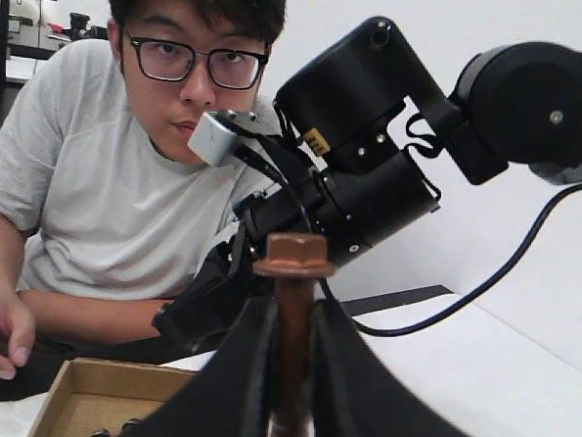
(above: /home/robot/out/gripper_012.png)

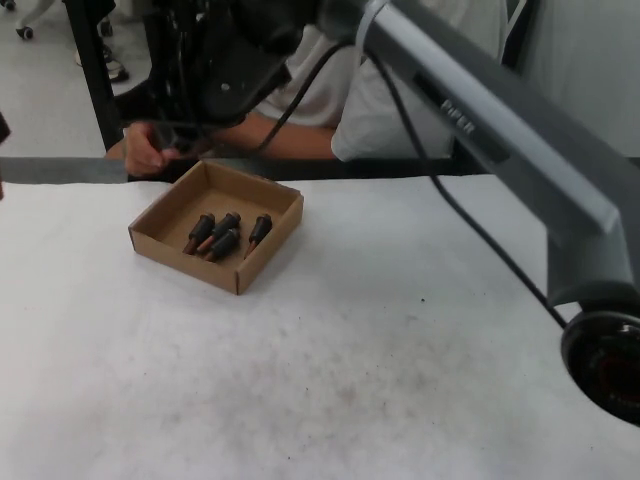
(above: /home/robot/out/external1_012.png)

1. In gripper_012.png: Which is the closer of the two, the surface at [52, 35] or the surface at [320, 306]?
surface at [320, 306]
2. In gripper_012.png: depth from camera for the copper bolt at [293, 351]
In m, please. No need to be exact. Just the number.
0.11
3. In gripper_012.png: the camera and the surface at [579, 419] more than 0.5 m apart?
yes
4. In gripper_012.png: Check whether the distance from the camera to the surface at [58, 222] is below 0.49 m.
no
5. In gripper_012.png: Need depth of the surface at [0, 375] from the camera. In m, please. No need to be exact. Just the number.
0.47
